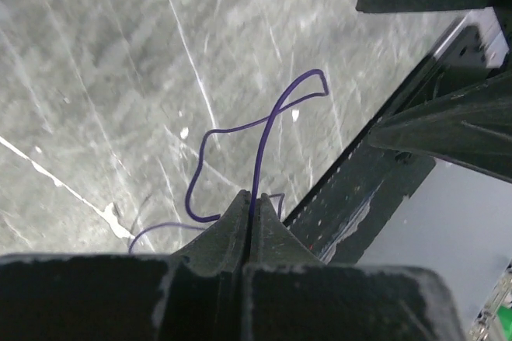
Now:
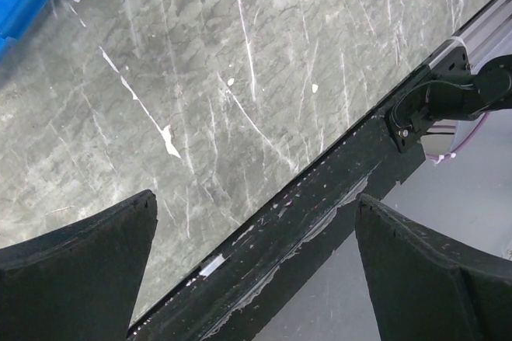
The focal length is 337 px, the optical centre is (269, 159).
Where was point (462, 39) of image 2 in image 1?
[474, 14]
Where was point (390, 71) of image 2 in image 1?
[388, 72]
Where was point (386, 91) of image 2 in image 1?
[385, 97]
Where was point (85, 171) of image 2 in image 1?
hidden
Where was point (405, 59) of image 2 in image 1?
[406, 53]
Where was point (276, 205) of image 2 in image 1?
hidden
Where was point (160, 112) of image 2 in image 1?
[96, 192]
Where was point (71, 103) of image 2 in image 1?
out of view
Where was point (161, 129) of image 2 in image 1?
[102, 211]
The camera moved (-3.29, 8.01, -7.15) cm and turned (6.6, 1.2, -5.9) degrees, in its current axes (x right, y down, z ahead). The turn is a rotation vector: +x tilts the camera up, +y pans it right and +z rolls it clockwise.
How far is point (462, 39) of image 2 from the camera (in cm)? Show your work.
In image 1: (474, 14)
Lens distortion: small
Without the rotation = (474, 14) rotated by (-6.6, -1.2, 5.9) degrees = (468, 79)
Shift in y = 79 - 39 = 40 px
Pixels from centre = 79 - 159 = -80 px
Depth = (focal length × move down - pixels from centre × move ahead) / shift = (337 × 8.01 - (-80) × (-7.15)) / 40 = (2699.37 - 572) / 40 = 2127.37 / 40 = 53.2 cm
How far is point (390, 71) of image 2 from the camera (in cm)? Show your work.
In image 1: (388, 72)
Lens distortion: small
Without the rotation = (388, 72) rotated by (-6.6, -1.2, 5.9) degrees = (384, 125)
Shift in y = 125 - 71 = 54 px
Pixels from centre = 125 - 159 = -34 px
Depth = (focal length × move down - pixels from centre × move ahead) / shift = (337 × 8.01 - (-34) × (-7.15)) / 54 = (2699.37 - 243.1) / 54 = 2456.27 / 54 = 45.5 cm
